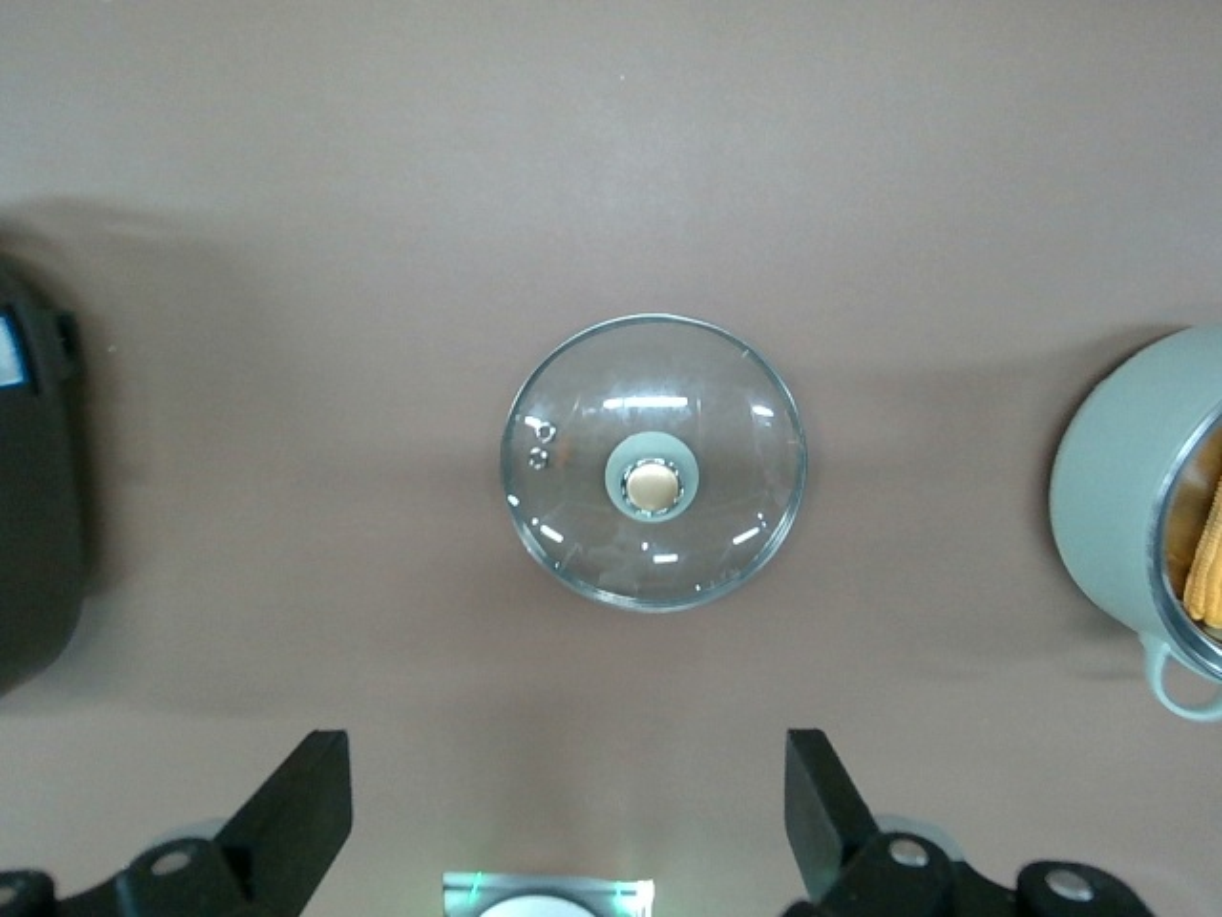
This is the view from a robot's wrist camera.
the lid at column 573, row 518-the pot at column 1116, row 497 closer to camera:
pot
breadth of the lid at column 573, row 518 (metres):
0.24
